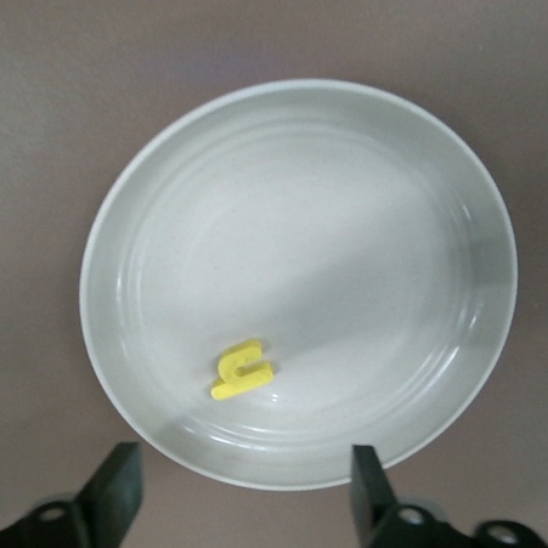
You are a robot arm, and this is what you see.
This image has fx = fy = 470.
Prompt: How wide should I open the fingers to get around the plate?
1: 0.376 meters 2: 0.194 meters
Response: 2: 0.194 meters

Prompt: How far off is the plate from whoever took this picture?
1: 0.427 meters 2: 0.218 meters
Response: 2: 0.218 meters

